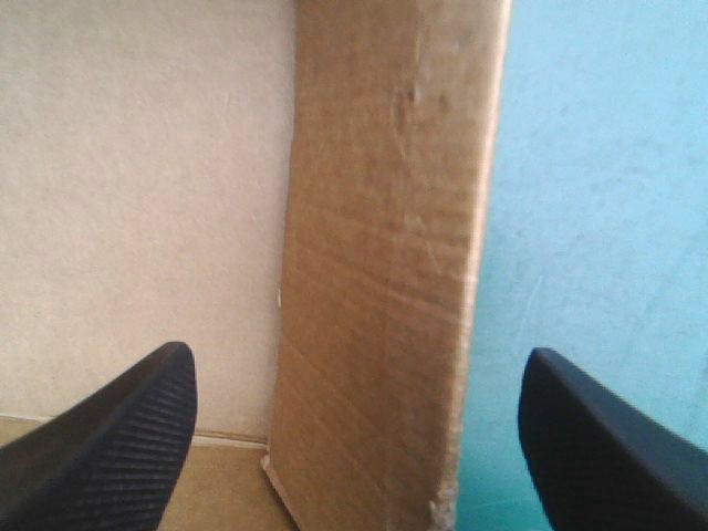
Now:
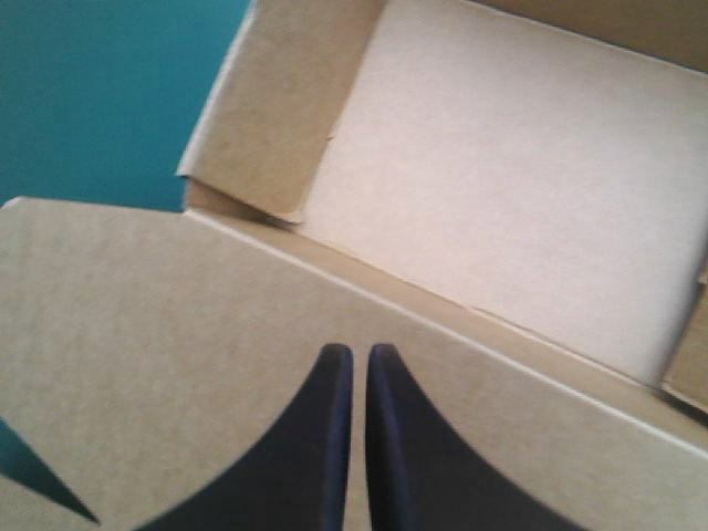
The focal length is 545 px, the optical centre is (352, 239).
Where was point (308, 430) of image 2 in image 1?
on the gripper
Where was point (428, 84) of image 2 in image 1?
out of view
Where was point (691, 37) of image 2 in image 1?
out of view
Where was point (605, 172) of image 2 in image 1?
out of view
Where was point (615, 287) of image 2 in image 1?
out of view
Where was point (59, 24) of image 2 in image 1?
out of view
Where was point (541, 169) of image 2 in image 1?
out of view
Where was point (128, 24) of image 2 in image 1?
out of view
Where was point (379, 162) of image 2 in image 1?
out of view
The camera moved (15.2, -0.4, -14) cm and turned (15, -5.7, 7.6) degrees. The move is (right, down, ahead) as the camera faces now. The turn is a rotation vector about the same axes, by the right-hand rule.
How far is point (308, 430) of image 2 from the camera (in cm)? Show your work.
Match in image 1: it moves with the camera, so can't triangulate
Depth ≈ 8.3 cm
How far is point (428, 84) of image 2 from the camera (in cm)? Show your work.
Match in image 1: out of view, so can't triangulate
Depth ≈ 33.8 cm
